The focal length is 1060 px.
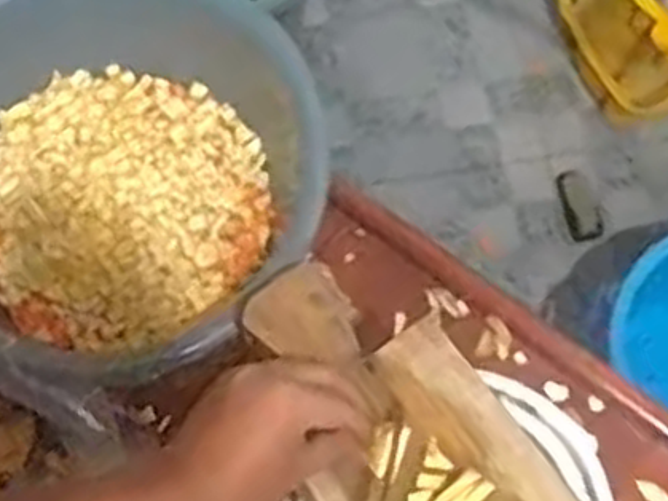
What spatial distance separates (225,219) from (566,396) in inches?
11.63

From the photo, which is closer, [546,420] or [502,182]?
[546,420]

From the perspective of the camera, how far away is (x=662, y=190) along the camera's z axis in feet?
5.003

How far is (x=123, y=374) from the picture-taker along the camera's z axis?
2.266ft

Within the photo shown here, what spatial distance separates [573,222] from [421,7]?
0.399m

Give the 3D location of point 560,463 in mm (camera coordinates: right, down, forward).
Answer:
(131, 124, 620)

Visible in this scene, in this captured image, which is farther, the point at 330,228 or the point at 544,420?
the point at 330,228

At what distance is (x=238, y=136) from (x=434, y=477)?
1.157 ft

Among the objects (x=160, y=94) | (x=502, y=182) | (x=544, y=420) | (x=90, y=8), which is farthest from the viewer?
(x=502, y=182)

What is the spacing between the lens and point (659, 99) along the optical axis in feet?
4.623

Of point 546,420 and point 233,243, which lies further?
point 233,243

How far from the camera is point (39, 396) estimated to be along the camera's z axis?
2.234 feet

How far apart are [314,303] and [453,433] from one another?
4.38 inches

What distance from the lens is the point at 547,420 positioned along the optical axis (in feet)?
2.065

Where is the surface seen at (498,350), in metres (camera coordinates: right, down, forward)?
(0.127, 0.078, 0.833)

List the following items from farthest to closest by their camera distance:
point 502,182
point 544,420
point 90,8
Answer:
point 502,182 → point 90,8 → point 544,420

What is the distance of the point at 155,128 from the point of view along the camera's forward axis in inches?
32.51

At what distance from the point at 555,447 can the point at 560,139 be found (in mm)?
964

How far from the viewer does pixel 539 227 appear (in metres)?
1.494

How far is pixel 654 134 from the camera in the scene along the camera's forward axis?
1.578 metres

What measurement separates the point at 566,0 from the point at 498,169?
0.248 m

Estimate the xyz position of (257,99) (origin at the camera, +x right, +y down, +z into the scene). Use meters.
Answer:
(-0.073, -0.142, 1.012)

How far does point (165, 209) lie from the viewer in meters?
0.792
